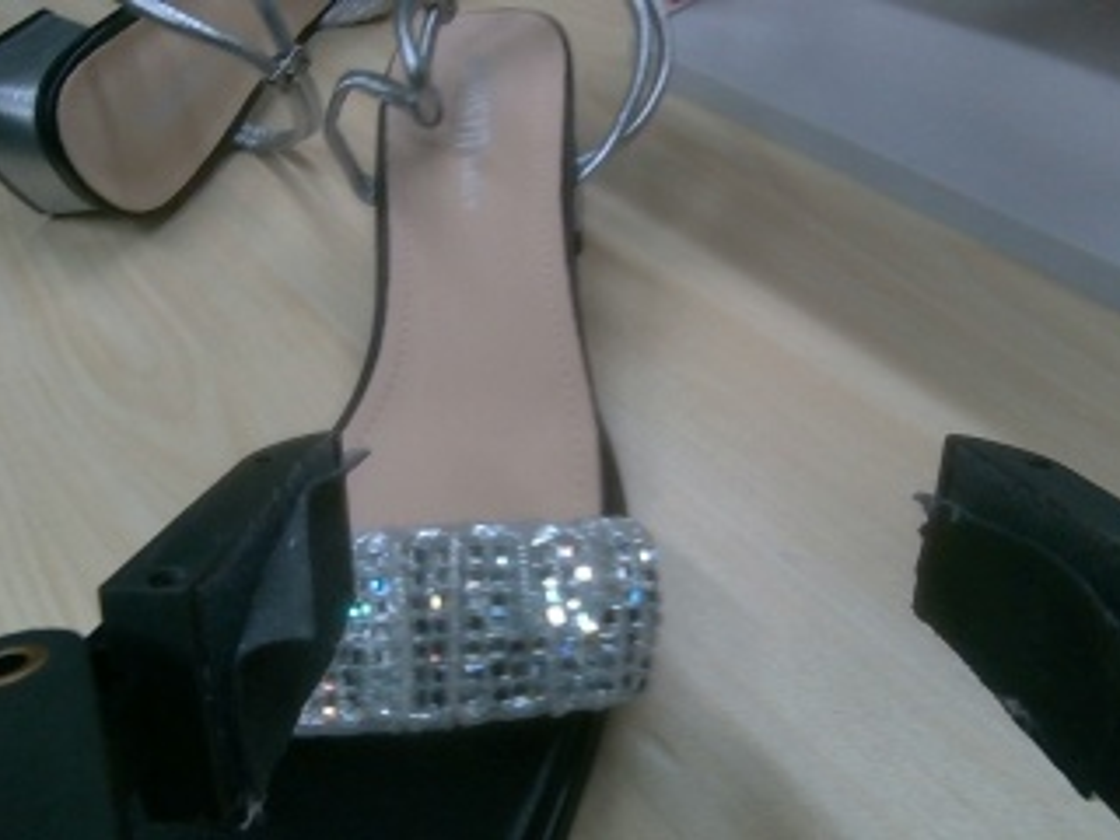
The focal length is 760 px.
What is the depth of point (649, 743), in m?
0.147
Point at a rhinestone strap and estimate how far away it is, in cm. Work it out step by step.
Pixel: (502, 621)
Opposite edges: (471, 528), (479, 724)
Span in the image = √((479 - 471)² + (724 - 528)²) = 196 px
Actual span ≈ 3.4 cm
Depth = focal length × actual span / span in the image = 760 × 3.4 / 196 = 13.2 cm
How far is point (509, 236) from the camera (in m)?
0.219
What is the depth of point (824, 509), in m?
0.174
